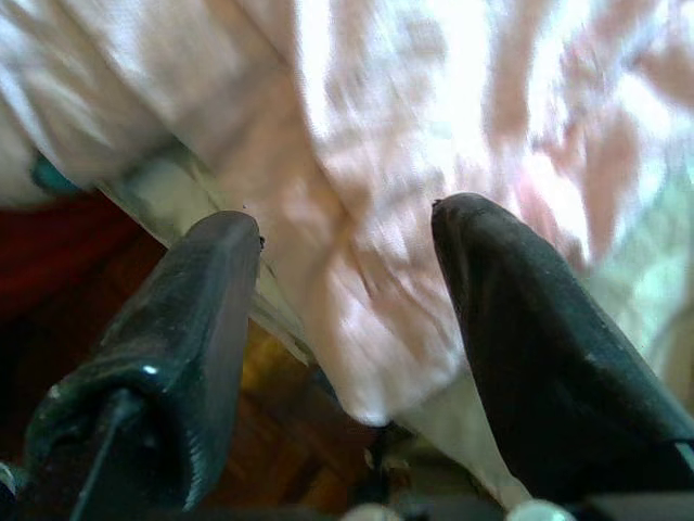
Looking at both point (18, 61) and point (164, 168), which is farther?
point (164, 168)

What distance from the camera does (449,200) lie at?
0.104 m

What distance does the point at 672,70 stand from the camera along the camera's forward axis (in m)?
0.143

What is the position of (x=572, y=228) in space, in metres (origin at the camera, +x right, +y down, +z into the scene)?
(0.074, -0.009, 0.137)

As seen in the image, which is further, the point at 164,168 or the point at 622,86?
the point at 164,168

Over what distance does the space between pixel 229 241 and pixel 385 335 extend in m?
0.088

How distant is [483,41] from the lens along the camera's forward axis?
0.139m

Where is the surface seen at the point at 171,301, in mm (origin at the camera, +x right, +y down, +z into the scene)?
(-24, 6, 61)

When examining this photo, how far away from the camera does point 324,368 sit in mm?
166

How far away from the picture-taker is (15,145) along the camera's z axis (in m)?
0.174

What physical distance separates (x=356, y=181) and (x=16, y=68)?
133mm

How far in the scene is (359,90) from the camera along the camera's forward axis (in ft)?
0.456

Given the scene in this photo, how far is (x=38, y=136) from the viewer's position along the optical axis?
17.2cm

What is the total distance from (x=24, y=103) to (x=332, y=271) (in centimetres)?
13.5

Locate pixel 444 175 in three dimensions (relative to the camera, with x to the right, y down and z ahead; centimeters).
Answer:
(3.3, -2.7, 13.9)

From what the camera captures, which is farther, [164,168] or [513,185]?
[164,168]

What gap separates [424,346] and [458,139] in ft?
0.233

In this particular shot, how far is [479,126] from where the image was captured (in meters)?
0.140

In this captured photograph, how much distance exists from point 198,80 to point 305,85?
0.041m

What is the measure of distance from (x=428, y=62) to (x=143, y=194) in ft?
0.486

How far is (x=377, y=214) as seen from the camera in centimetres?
14.4
